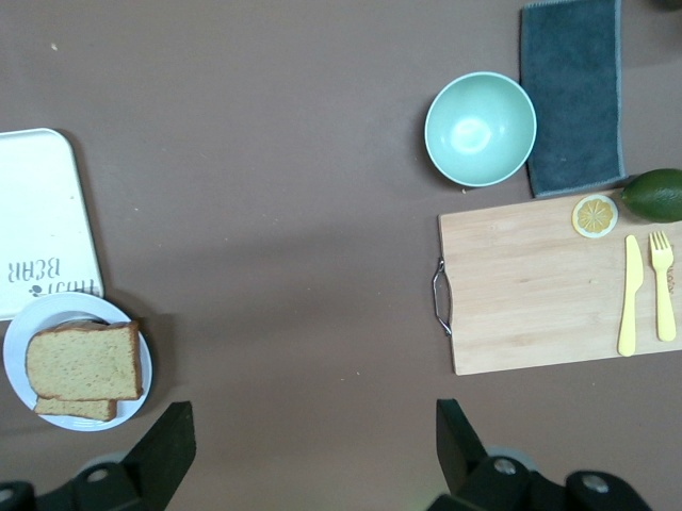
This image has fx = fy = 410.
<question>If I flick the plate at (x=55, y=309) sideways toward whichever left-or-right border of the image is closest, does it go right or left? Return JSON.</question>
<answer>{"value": "left"}</answer>
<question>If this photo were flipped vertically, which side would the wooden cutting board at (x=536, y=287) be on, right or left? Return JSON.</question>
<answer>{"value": "right"}</answer>
